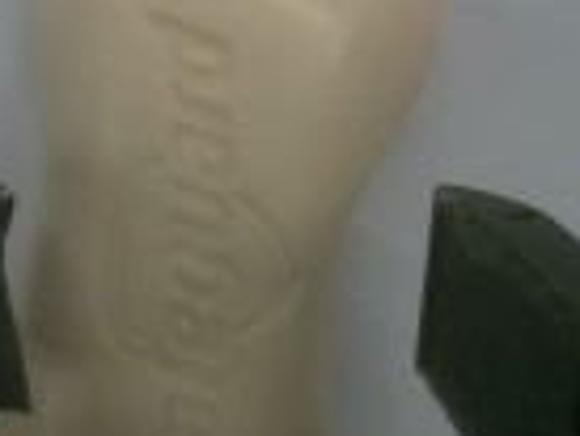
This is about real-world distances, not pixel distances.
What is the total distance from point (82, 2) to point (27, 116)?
0.043 metres

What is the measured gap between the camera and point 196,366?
0.399 ft

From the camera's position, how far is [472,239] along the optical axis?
9.6 cm

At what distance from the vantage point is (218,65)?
0.117 metres

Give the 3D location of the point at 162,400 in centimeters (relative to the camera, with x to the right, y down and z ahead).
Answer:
(-1.7, 2.4, 12.1)

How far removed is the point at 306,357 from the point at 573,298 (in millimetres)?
48

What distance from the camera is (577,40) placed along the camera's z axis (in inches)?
5.82

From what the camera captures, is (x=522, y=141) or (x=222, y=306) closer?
(x=222, y=306)

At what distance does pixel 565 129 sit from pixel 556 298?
7.3 centimetres

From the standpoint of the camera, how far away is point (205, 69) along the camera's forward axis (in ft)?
0.383

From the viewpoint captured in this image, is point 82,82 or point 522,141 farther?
point 522,141

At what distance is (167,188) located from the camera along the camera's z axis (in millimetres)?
118

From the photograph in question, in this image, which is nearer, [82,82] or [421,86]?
[82,82]

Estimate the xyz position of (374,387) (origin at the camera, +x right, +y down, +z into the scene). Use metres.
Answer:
(0.013, 0.027, 0.155)

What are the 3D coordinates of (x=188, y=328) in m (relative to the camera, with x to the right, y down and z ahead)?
(-0.014, 0.014, 0.121)

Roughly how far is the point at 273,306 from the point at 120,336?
20 mm

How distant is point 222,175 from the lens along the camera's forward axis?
0.119 meters

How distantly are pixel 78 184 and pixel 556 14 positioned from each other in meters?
0.078

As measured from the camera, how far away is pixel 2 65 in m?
0.134

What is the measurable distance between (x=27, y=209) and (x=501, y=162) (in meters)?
0.074

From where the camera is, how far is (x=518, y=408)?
0.087 m
